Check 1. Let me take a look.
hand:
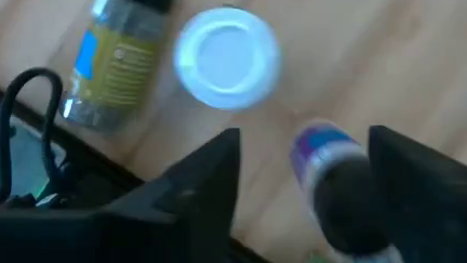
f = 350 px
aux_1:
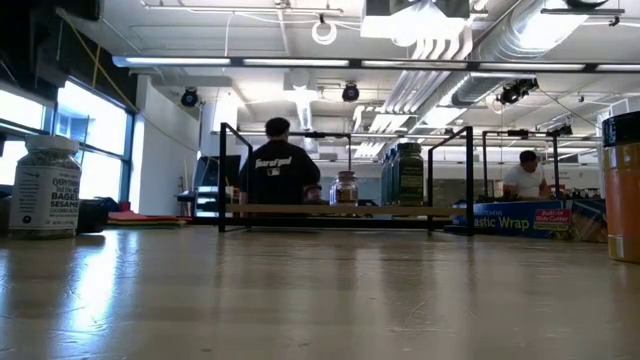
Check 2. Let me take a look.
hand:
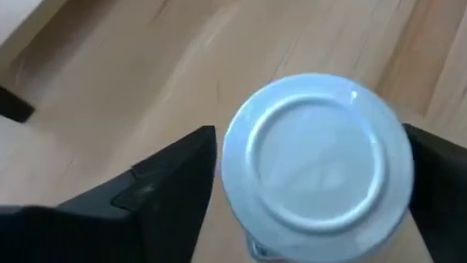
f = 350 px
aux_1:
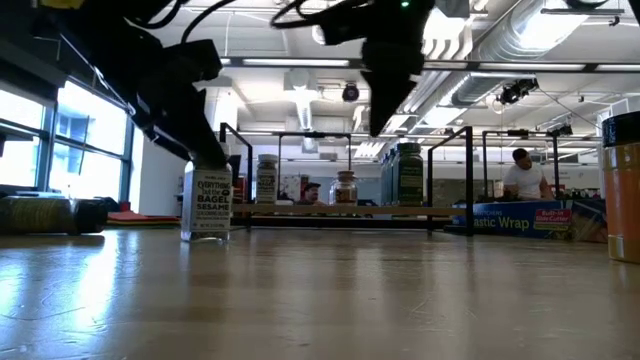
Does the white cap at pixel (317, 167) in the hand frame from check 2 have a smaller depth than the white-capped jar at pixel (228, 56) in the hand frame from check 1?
yes

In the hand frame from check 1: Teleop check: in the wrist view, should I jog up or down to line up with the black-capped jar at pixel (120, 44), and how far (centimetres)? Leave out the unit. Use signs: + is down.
-0.3

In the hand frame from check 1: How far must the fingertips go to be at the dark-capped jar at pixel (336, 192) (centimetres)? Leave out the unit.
7.8

